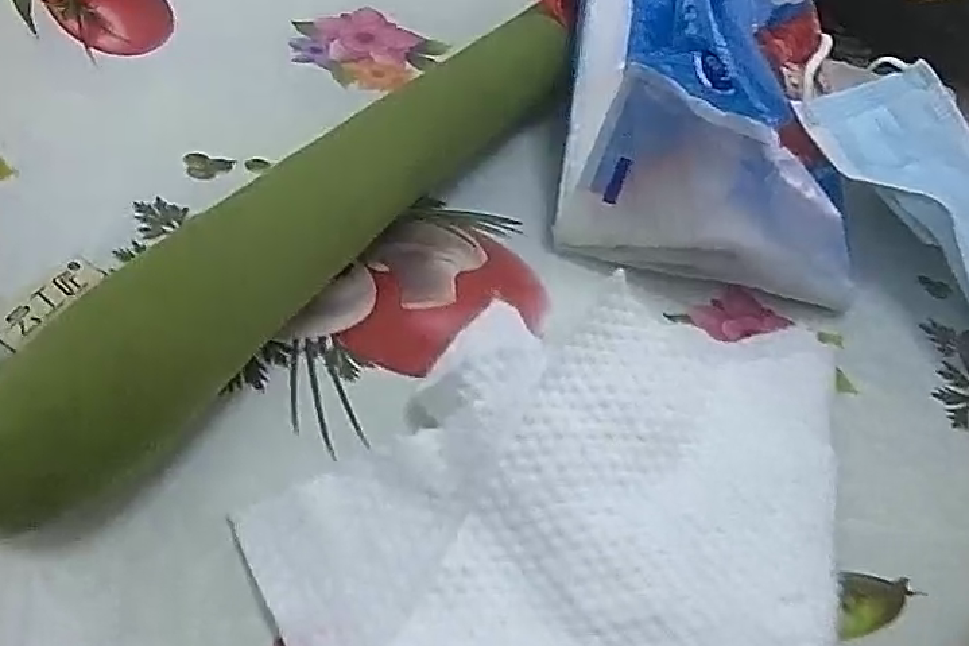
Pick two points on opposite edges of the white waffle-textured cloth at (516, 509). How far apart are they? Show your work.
Real size ≈ 14.0 cm
Edges: (239, 514), (833, 505)
Size in pixels = √((833 − 239)² + (514 − 505)²) = 594 px
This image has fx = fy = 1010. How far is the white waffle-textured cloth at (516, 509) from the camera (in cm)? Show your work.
Distance from the camera = focal length × real size / size in pixels = 1010 × 14.0 / 594 = 23.8 cm
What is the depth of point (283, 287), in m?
0.228
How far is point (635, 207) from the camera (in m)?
0.293
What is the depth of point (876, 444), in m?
0.290
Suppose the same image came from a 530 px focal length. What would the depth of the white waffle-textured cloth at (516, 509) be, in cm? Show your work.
Distance from the camera = focal length × real size / size in pixels = 530 × 14.0 / 594 = 12.5 cm
